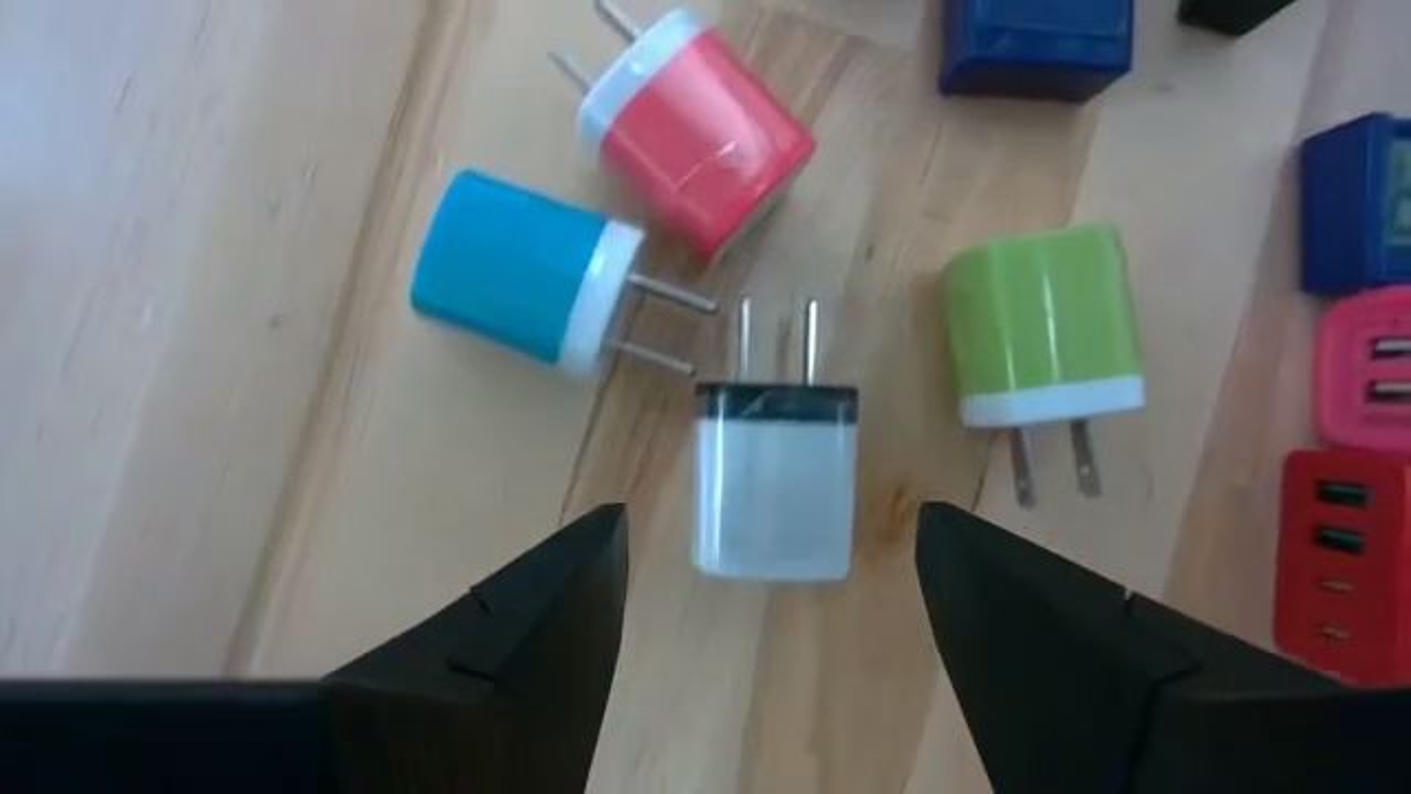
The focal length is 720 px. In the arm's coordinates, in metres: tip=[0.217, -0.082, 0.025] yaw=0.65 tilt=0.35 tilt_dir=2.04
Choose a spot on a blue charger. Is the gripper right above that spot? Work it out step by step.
Blue charger: at (1354, 157)
Where the gripper would land: (768, 516)
Gap right in the picture ≈ 0.124 m
Gap up in the picture ≈ 0.069 m
Picture right, in the arm's axes = (cos(yaw), sin(yaw)) = (cos(0.65), sin(0.65)) = (0.796, 0.605)
Picture up, in the arm's axes = (-sin(yaw), cos(yaw)) = (-0.605, 0.796)
Move = gap right × picture right + gap up × picture up = 0.124 × (0.796, 0.605) + 0.069 × (-0.605, 0.796) = (0.057, 0.130) m
New position = tip + move = (0.217, -0.082) + (0.057, 0.130) = (0.274, 0.048) m
Distance to move = √(0.057² + 0.130²) = 0.142 m
Lined up (within 0.02 m)? 0.142 ≥ 0.02, so no
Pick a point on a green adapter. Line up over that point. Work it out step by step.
Green adapter: at (1041, 318)
Where the gripper would land: (768, 516)
Gap right in the picture ≈ 0.048 m
Gap up in the picture ≈ 0.033 m
Picture right, in the arm's axes = (cos(yaw), sin(yaw)) = (cos(0.65), sin(0.65)) = (0.796, 0.605)
Picture up, in the arm's axes = (-sin(yaw), cos(yaw)) = (-0.605, 0.796)
Move = gap right × picture right + gap up × picture up = 0.048 × (0.796, 0.605) + 0.033 × (-0.605, 0.796) = (0.018, 0.055) m
New position = tip + move = (0.217, -0.082) + (0.018, 0.055) = (0.235, -0.027) m
Distance to move = √(0.018² + 0.055²) = 0.058 m
Lined up to begin with (within 0.02 m)? 0.058 ≥ 0.02, so no
